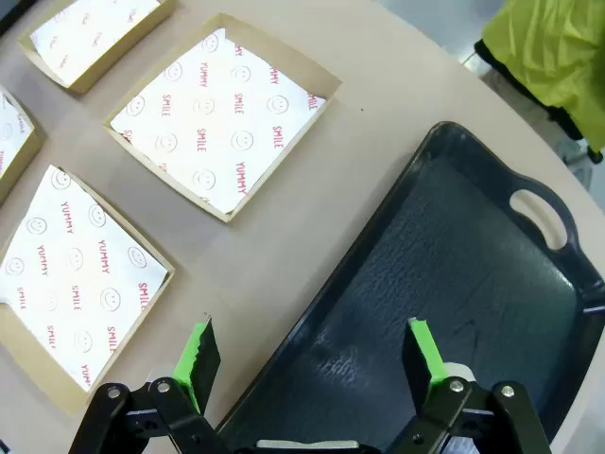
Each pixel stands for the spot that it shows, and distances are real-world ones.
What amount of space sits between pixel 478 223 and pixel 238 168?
0.210 metres

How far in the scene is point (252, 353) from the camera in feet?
0.788

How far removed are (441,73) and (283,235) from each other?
0.234 m

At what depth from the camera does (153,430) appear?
9.0cm

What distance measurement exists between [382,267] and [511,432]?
188mm

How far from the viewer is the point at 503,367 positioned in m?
0.258

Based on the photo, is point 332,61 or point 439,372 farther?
point 332,61

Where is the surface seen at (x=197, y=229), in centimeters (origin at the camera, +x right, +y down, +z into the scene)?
(-8.0, -0.5, 25.0)

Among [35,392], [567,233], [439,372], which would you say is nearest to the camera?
[439,372]

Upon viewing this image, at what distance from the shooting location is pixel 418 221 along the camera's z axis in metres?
0.268

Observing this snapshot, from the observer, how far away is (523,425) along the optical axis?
0.234 ft

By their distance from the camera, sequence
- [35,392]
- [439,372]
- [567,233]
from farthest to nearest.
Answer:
1. [567,233]
2. [35,392]
3. [439,372]

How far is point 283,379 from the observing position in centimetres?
23.3

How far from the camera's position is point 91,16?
0.882ft

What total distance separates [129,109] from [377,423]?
1.044 ft

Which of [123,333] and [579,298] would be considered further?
[579,298]

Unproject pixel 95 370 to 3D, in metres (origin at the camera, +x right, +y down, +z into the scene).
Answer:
(-0.163, 0.106, 0.221)

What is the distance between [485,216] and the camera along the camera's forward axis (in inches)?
10.96

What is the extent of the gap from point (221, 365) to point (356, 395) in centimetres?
10.4

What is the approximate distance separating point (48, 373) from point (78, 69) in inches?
11.03

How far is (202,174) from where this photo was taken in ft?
0.844

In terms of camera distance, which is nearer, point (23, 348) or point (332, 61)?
point (23, 348)

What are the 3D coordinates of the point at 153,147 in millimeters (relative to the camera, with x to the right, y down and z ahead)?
(-121, -72, 255)
